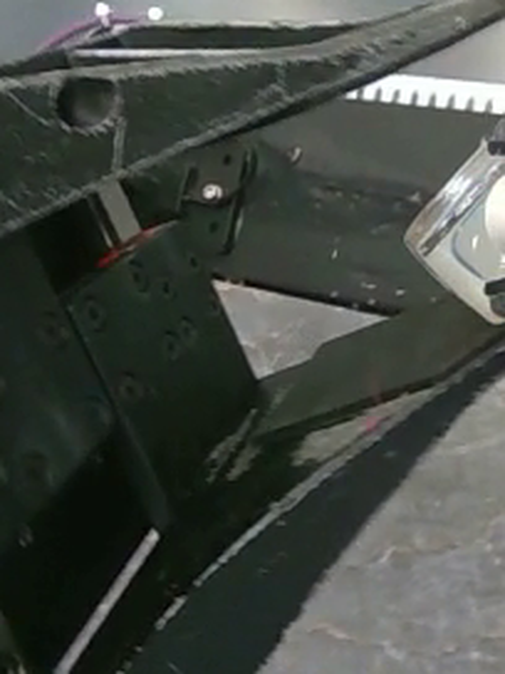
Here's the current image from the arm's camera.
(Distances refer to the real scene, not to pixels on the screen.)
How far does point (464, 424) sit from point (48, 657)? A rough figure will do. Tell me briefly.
I'd say 39 centimeters.

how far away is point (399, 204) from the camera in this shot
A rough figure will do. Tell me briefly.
I'd say 52 centimeters.

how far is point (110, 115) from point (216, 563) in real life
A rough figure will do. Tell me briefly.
7 centimeters or so.

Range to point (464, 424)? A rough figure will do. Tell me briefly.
It's 50 centimeters away.

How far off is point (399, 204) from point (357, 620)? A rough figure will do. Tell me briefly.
My estimate is 22 centimeters.

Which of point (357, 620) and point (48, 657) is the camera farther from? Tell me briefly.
Point (357, 620) is further away.

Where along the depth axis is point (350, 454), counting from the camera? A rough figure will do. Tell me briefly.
I'd say 16 centimeters.

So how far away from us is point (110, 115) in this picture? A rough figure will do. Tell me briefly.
About 13 centimeters from the camera.

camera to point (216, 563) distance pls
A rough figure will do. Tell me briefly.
About 15 centimeters from the camera.

